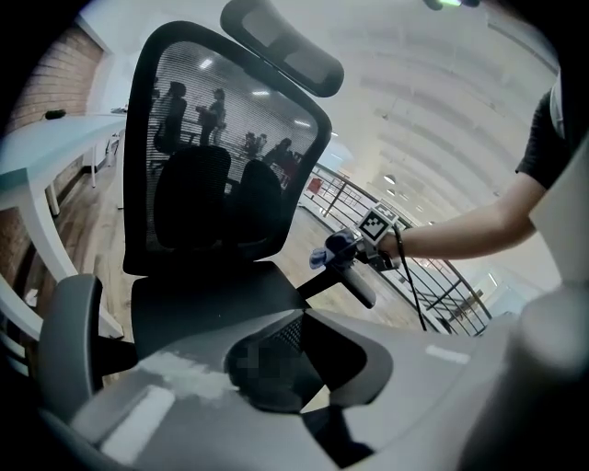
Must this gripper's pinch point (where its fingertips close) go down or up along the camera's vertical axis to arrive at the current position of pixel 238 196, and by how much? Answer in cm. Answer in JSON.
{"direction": "up", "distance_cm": 16.4}

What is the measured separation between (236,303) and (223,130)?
419mm

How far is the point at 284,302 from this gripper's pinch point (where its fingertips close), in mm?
345

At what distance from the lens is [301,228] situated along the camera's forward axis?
2134 mm

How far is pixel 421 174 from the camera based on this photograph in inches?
138.43

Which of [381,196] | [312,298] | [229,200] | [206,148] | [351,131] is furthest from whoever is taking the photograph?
[381,196]

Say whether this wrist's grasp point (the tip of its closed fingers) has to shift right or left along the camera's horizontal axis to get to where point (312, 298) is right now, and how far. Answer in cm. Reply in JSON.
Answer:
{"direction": "right", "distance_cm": 10.4}

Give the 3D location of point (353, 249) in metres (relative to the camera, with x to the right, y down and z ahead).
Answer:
(0.150, 0.023, 0.369)

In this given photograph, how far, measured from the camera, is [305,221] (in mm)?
2456

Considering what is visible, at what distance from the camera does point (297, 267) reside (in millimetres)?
1388

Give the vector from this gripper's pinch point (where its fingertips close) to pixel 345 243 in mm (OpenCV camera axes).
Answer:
(123, -48, 274)

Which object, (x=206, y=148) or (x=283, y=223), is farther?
(x=283, y=223)

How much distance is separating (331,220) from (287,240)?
151.9 cm

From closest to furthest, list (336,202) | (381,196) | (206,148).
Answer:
1. (206,148)
2. (336,202)
3. (381,196)

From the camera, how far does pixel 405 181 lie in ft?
13.515

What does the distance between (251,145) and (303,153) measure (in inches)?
6.21

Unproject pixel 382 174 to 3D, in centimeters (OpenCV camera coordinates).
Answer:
(319.4, -260.7, 457.5)

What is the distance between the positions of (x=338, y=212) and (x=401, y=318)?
2.290 metres

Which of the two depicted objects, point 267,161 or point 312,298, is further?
point 312,298

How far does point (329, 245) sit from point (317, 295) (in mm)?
956

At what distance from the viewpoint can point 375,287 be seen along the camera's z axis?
6.048ft

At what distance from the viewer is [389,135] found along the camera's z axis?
3.393 metres

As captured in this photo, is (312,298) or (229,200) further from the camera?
(312,298)

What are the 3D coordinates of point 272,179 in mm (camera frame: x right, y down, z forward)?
(-72, -166, 349)

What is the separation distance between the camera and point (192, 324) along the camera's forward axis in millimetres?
240

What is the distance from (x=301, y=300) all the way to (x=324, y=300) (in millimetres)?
861

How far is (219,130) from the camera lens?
0.213 m
